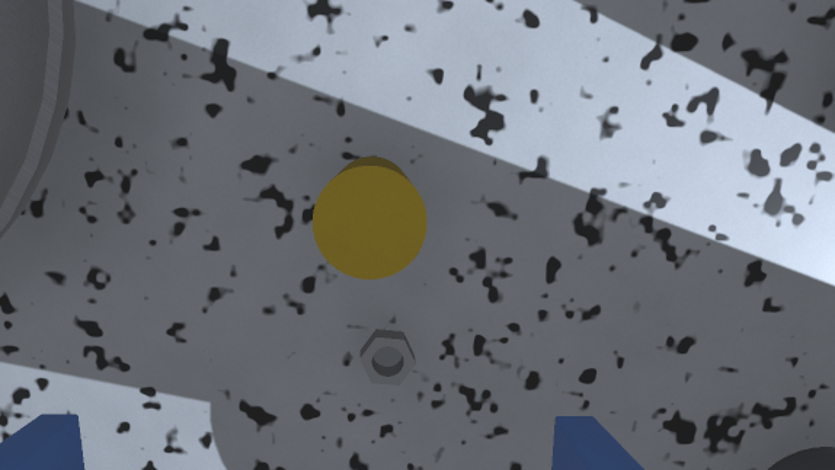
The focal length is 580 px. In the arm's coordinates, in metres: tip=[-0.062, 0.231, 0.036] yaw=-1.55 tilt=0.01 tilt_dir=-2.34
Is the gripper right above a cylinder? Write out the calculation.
Cylinder: at (370, 220)
Going straight down, the gripper lands at: (340, 325)
Error right in the image ≈ 0.011 m
Error up in the image ≈ 0.045 m
Image right, in the arm's axes = (cos(yaw), sin(yaw)) = (cos(-1.55), sin(-1.55)) = (0.021, -1.000)
Image up, in the arm's axes = (-sin(yaw), cos(yaw)) = (1.000, 0.021)
Move = error right × image right + error up × image up = 0.011 × (0.021, -1.000) + 0.045 × (1.000, 0.021) = (0.045, -0.010) m
Target = tip + move = (-0.062, 0.231) + (0.045, -0.010) = (-0.017, 0.221) m
Length of the move = √(0.045² + (-0.010)²) = 0.046 m
Lined up (within 0.02 m)? 0.046 ≥ 0.02, so no
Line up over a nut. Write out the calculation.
Nut: at (393, 371)
Going straight down, the gripper lands at: (340, 325)
Error right in the image ≈ 0.018 m
Error up in the image ≈ -0.014 m
Image right, in the arm's axes = (cos(yaw), sin(yaw)) = (cos(-1.55), sin(-1.55)) = (0.021, -1.000)
Image up, in the arm's axes = (-sin(yaw), cos(yaw)) = (1.000, 0.021)
Move = error right × image right + error up × image up = 0.018 × (0.021, -1.000) + (-0.014) × (1.000, 0.021) = (-0.014, -0.018) m
Target = tip + move = (-0.062, 0.231) + (-0.014, -0.018) = (-0.076, 0.213) m
Length of the move = √((-0.014)² + (-0.018)²) = 0.023 m
Lined up already (within 0.02 m)? 0.023 ≥ 0.02, so no
